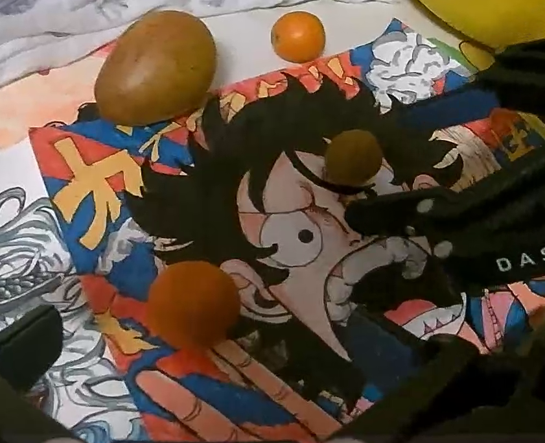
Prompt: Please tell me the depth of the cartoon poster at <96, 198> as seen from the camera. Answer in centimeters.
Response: About 20.6 centimeters.

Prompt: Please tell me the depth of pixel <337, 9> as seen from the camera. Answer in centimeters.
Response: About 35.4 centimeters.

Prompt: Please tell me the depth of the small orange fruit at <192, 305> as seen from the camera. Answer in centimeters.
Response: About 16.5 centimeters.

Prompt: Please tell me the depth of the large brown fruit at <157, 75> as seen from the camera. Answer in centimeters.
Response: About 21.7 centimeters.

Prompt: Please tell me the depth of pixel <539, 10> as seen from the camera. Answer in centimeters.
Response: About 29.7 centimeters.

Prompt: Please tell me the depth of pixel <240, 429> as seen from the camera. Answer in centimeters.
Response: About 16.5 centimeters.

